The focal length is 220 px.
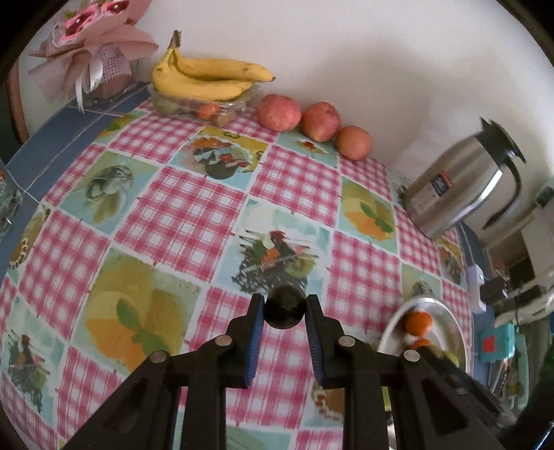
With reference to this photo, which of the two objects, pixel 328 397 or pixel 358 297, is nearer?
pixel 328 397

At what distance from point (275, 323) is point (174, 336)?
0.387 ft

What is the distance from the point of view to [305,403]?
157mm

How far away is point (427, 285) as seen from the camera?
0.29m

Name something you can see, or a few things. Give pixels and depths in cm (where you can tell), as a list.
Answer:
- glass (6, 203)
- pink bouquet (92, 49)
- small dark round fruit (284, 307): 10.5 cm
- checked tablecloth (194, 214): 23.5 cm

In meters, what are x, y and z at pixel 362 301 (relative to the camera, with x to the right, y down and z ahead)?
(0.105, 0.093, 0.238)

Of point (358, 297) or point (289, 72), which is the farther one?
point (289, 72)

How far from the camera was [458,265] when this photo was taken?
1.159 ft

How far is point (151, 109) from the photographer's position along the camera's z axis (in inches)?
12.75

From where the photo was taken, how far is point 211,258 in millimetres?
215

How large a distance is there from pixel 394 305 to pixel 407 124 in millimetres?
367

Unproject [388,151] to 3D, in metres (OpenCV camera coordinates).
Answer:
(0.251, -0.172, 0.425)

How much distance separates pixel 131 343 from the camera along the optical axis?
143 mm

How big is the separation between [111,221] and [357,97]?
1.501 feet

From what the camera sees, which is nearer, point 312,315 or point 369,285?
point 312,315

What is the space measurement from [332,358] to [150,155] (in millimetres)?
317

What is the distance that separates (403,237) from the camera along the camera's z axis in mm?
323

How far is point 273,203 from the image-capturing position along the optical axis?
0.28m
